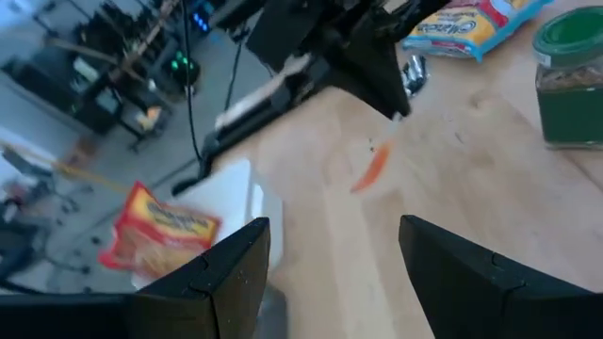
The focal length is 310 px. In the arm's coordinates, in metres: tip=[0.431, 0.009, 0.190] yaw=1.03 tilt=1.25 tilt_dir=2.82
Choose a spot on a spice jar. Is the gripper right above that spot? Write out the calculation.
Spice jar: pixel (568, 38)
Where the gripper would land: below the image
Offset right in the image ≈ 0.147 m
Offset up in the image ≈ 0.140 m
Image right, in the arm's axes = (cos(yaw), sin(yaw)) = (cos(1.03), sin(1.03)) = (0.515, 0.857)
Image up, in the arm's axes = (-sin(yaw), cos(yaw)) = (-0.857, 0.515)
Move = offset right × image right + offset up × image up = 0.147 × (0.515, 0.857) + 0.140 × (-0.857, 0.515) = (-0.044, 0.198) m
Goal = tip + move = (0.431, 0.009) + (-0.044, 0.198) = (0.387, 0.207) m
Distance to move = √((-0.044)² + 0.198²) = 0.203 m
Lined up (within 0.02 m)? 0.203 ≥ 0.02, so no
